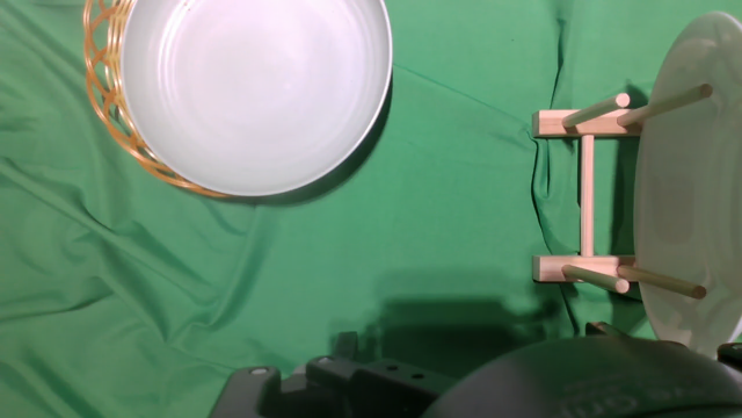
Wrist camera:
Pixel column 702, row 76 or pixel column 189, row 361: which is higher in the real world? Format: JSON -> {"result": "pixel column 702, row 76"}
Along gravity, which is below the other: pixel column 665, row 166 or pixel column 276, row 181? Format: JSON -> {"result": "pixel column 276, row 181"}
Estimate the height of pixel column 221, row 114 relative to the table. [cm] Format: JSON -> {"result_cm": 1.7}
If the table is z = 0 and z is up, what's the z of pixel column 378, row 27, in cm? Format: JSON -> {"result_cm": 4.3}
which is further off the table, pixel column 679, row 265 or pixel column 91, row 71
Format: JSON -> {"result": "pixel column 679, row 265"}
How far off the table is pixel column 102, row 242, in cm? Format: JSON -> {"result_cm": 0.0}
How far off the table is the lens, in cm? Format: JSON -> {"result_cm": 41.9}
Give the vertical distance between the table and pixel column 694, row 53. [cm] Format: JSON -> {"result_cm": 10.0}
